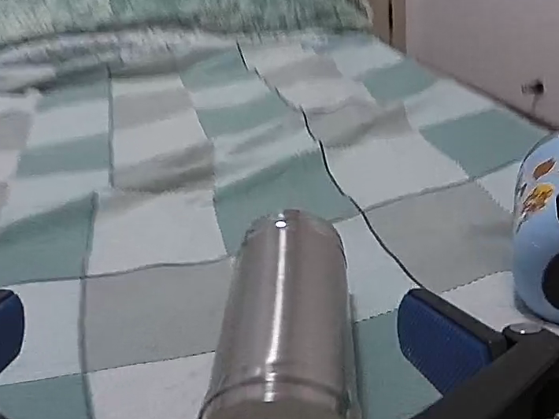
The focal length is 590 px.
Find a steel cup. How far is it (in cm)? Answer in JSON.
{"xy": [283, 333], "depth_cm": 22.6}
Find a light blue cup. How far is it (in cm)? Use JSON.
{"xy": [535, 257], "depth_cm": 27.0}
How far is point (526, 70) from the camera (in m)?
1.710
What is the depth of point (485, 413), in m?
0.069
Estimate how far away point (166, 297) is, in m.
0.355
